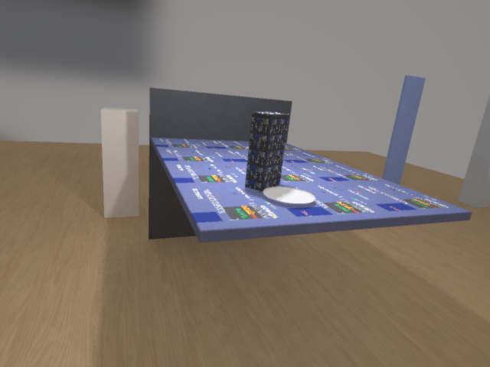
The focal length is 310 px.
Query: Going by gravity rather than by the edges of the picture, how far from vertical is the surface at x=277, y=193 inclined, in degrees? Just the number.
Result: 88
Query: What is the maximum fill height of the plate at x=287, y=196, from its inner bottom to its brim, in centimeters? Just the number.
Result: 1.1
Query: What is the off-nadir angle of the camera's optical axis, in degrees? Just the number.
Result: 74
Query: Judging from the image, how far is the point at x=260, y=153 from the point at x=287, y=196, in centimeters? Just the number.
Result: 15.7
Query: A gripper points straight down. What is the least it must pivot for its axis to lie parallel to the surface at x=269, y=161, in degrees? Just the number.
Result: 1
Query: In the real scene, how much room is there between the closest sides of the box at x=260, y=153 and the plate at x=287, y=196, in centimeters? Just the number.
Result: 1.2
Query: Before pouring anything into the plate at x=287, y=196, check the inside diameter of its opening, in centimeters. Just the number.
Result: 15.3
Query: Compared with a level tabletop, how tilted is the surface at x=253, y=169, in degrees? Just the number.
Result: 90
